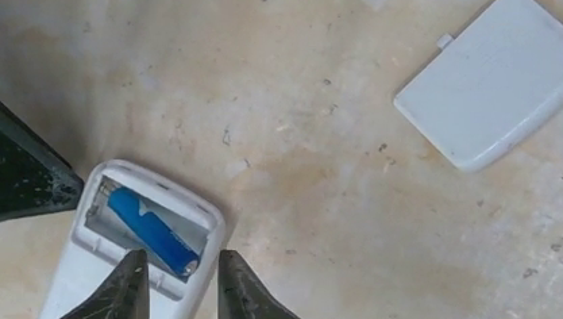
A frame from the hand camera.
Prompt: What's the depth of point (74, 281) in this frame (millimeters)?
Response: Roughly 212 millimeters

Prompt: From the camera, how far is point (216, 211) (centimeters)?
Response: Roughly 21.0 centimeters

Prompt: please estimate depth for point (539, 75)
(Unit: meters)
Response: Roughly 0.185 meters

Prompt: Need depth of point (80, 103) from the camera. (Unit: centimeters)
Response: Roughly 22.1 centimeters

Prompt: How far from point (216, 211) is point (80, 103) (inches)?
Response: Roughly 2.7 inches

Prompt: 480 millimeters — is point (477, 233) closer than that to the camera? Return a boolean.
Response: True

